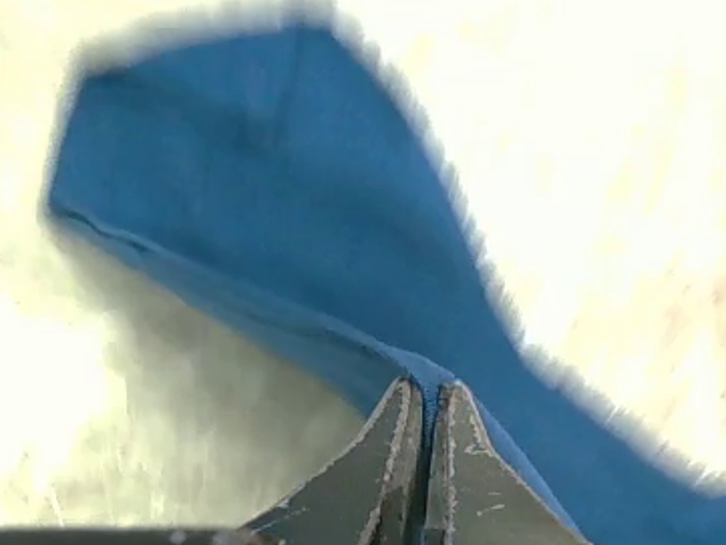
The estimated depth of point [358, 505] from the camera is 8.6 cm.
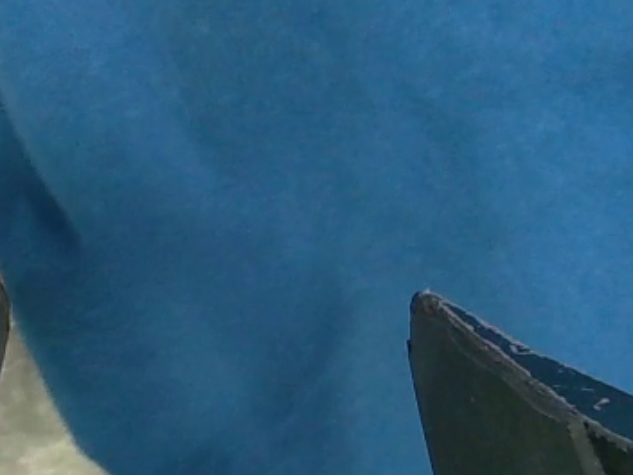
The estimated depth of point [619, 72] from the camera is 20.3 cm.
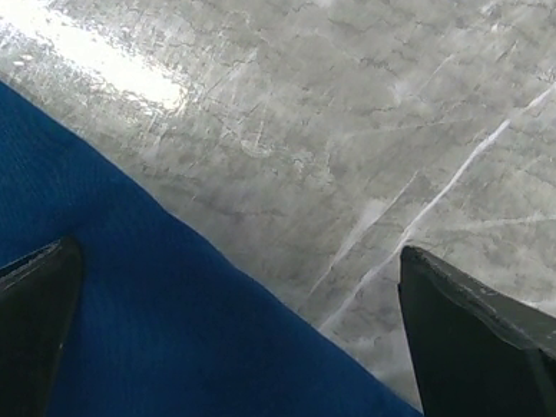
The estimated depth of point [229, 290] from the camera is 15.7 cm.
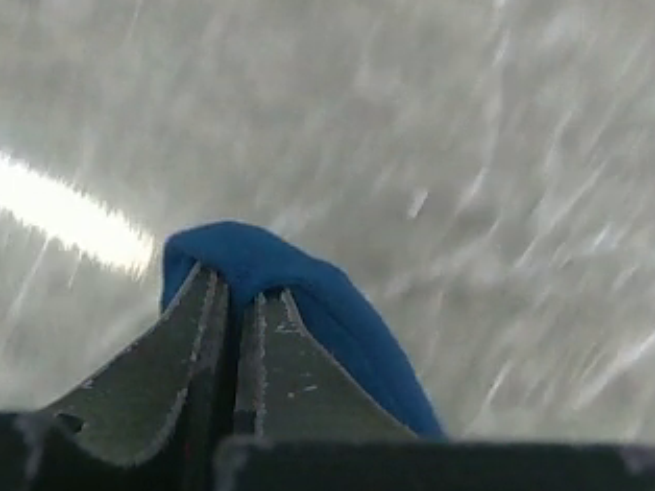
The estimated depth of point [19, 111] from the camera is 32.8 cm.
